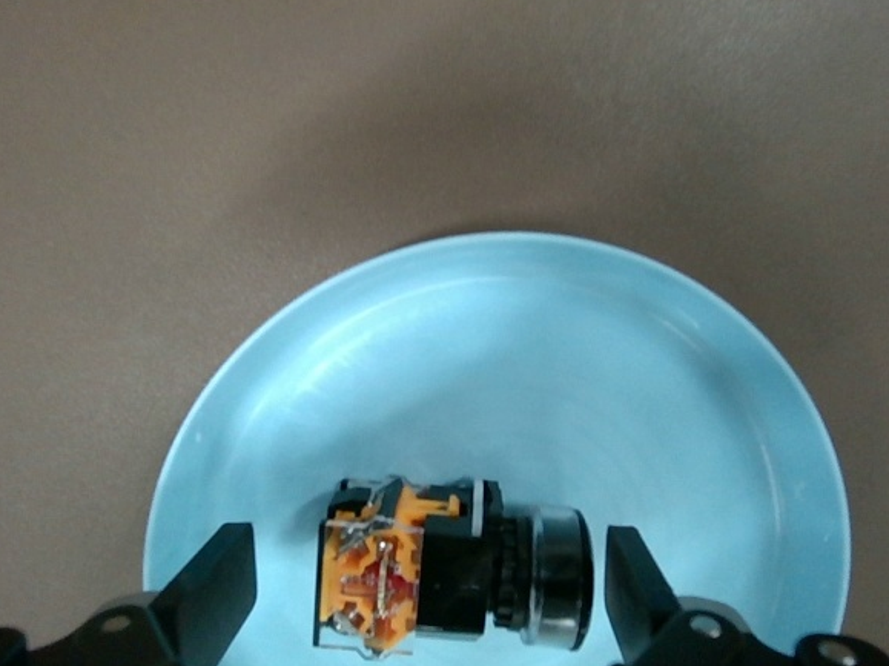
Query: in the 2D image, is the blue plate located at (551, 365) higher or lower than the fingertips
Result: higher
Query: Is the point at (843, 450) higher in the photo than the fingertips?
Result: yes
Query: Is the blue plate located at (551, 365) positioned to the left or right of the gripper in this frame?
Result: right
